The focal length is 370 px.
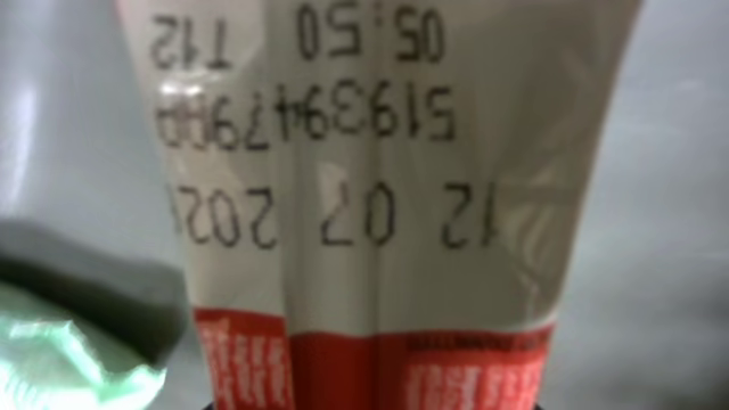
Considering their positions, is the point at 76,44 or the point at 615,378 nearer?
the point at 76,44

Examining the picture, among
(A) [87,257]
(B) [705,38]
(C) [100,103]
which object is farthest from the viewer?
(A) [87,257]

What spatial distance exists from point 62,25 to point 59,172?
0.147ft

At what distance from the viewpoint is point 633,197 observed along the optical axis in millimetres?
99

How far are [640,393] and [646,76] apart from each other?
0.103 meters

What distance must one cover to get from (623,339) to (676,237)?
0.037m

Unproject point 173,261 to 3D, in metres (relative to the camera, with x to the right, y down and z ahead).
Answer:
(-0.065, 0.019, 0.125)

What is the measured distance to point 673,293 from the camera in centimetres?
10.8

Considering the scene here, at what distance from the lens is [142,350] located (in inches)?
5.53

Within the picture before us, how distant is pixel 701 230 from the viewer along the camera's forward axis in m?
0.100

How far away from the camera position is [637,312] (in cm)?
11.2

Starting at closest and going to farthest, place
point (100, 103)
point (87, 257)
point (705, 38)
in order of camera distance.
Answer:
point (705, 38)
point (100, 103)
point (87, 257)

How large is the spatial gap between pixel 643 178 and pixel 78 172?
0.166 metres

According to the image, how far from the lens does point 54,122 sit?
110 mm

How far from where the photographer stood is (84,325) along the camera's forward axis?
132 millimetres

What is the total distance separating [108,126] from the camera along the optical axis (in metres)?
0.108

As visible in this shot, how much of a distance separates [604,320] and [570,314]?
1.1 cm

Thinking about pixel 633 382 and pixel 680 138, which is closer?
pixel 680 138

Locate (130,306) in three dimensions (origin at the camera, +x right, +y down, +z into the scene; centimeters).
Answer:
(-8.6, 3.7, 13.4)

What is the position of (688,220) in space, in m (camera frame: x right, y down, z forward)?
(0.088, 0.004, 0.100)

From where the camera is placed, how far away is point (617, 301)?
11.1 centimetres

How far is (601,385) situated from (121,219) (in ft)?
0.556

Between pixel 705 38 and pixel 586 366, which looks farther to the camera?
pixel 586 366
